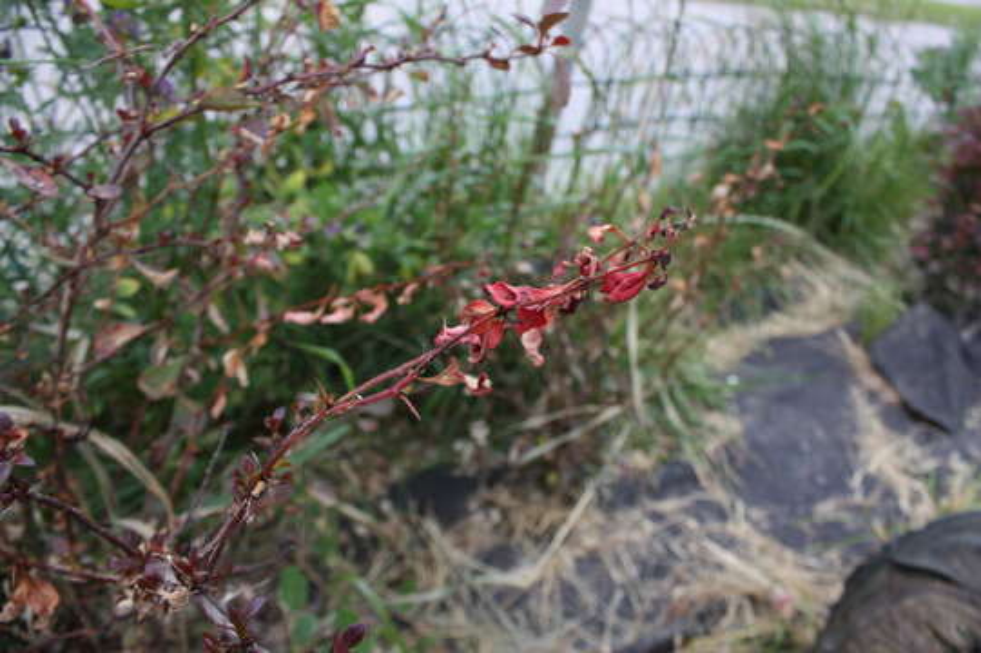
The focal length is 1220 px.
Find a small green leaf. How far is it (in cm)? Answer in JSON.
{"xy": [330, 358], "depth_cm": 73.0}
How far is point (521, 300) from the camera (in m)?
0.476
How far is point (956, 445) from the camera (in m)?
1.017
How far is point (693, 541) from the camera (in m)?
0.866
